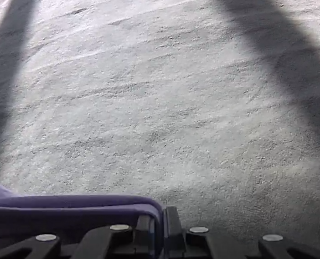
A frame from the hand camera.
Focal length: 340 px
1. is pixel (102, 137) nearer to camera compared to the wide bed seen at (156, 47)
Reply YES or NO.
YES
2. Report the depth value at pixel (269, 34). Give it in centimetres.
30.1 centimetres
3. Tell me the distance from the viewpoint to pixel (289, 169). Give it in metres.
0.202 metres
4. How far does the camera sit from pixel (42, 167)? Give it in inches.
10.2 inches
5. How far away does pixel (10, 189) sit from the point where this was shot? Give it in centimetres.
25.4 centimetres
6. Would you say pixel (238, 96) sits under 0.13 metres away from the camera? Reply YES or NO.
NO
